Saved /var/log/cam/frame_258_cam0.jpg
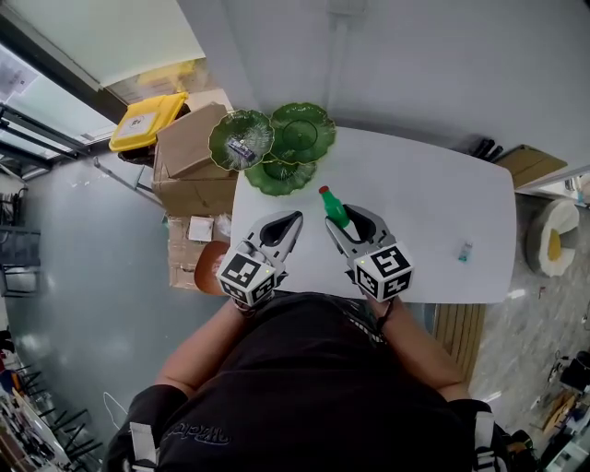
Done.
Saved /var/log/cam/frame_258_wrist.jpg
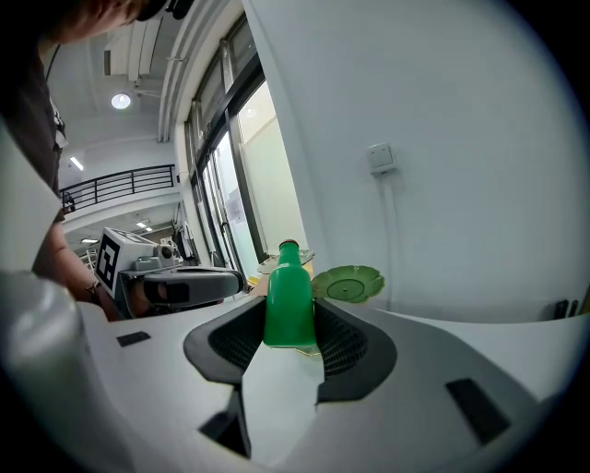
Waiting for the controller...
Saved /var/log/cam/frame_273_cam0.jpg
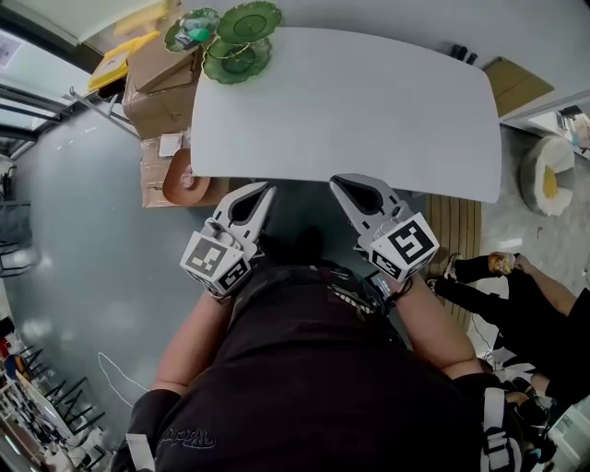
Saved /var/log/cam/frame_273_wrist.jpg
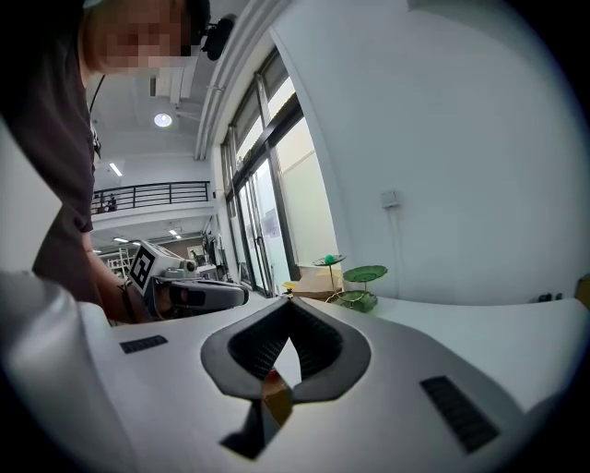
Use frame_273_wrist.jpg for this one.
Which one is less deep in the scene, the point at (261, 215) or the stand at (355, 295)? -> The stand at (355, 295)
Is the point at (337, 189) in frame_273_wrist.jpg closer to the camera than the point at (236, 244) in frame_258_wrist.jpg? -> Yep
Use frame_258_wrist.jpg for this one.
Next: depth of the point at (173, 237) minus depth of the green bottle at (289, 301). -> 3.16 m
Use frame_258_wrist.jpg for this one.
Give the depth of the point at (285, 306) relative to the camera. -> 0.09 m
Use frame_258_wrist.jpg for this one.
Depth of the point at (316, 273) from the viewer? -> 0.67 m
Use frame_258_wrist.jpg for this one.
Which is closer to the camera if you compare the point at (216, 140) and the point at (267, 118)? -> The point at (267, 118)
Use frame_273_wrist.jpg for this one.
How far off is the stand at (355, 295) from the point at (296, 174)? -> 1.44 m
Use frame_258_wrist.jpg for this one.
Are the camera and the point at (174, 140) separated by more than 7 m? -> Nope
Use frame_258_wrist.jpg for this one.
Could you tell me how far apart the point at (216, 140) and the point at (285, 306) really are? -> 2.46 m
